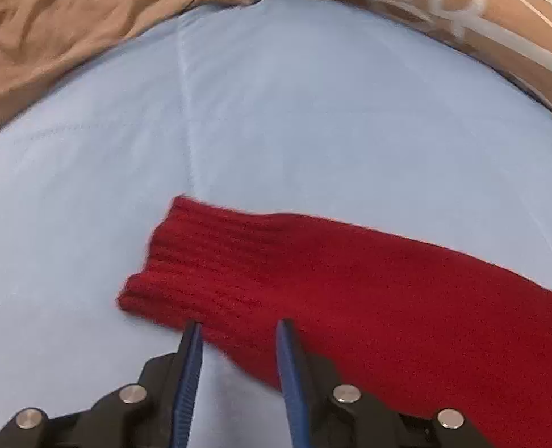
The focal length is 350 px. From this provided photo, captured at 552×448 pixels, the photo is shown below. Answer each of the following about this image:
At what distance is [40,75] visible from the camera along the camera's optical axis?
23.5 cm

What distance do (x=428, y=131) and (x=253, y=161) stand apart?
6.18 inches

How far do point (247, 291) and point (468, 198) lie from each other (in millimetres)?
171

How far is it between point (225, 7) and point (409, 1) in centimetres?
27.2

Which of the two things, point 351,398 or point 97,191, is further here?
point 97,191

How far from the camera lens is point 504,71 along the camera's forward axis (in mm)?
406

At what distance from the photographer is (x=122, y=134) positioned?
0.22 m

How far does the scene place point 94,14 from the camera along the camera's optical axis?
1.008 ft

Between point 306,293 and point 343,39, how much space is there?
1.105 ft

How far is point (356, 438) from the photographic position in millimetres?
62

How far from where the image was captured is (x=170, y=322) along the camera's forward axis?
14.0 centimetres

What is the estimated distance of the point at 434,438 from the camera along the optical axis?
64 millimetres

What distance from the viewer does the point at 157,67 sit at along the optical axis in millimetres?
285

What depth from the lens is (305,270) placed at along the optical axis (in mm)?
165

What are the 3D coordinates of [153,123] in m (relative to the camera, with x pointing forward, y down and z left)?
(0.229, -0.072, 0.085)

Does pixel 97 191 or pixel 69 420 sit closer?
pixel 69 420

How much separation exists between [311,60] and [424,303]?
0.852ft

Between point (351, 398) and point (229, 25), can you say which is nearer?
point (351, 398)

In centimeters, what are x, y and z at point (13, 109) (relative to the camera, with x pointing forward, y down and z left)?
(22.0, -10.0, 21.5)

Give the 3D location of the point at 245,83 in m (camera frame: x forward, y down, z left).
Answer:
(0.275, -0.118, 0.024)

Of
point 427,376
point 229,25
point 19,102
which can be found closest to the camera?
point 427,376

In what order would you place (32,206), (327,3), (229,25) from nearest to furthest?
(32,206) < (229,25) < (327,3)

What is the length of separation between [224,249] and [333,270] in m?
0.05
